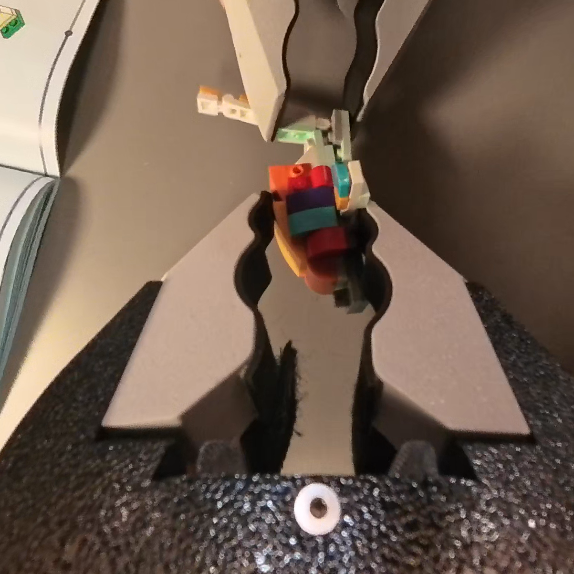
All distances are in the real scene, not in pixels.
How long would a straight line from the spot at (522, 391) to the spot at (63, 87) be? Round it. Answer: About 20 cm.
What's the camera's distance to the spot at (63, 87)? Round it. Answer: About 17 cm.
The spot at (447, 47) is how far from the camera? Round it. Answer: About 17 cm.
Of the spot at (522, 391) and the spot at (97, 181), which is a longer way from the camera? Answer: The spot at (97, 181).
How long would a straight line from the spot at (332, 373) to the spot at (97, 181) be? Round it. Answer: About 14 cm.
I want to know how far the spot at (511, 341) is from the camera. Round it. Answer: About 8 cm.
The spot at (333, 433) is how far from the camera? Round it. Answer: About 18 cm.
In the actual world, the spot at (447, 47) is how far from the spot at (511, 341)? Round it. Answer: About 16 cm.
